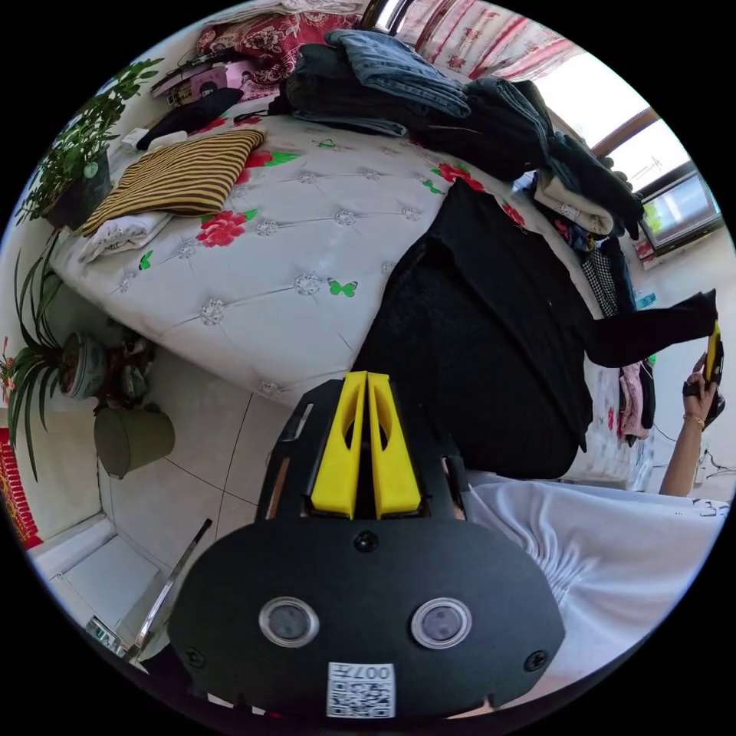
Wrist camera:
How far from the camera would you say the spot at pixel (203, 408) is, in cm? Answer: 102.4 cm
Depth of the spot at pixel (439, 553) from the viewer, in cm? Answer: 4.3 cm
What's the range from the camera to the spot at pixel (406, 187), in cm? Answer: 38.7 cm
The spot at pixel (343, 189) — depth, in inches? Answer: 13.5 in
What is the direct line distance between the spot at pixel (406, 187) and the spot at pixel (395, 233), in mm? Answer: 177 mm
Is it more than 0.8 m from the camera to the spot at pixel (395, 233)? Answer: nope
